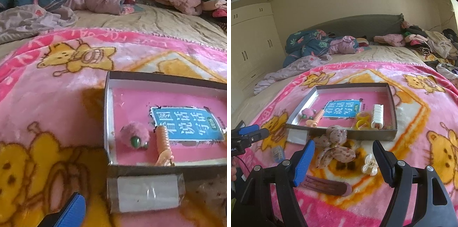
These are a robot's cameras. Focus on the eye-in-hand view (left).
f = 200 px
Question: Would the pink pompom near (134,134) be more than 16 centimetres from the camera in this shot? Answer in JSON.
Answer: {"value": true}

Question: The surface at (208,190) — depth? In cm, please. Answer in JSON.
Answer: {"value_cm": 19.6}

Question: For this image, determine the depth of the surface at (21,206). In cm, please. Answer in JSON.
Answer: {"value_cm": 19.2}

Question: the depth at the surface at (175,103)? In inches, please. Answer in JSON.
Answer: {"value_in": 14.5}

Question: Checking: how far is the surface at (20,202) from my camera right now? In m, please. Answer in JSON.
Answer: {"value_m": 0.197}

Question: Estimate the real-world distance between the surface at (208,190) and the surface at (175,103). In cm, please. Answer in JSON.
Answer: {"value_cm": 20.5}

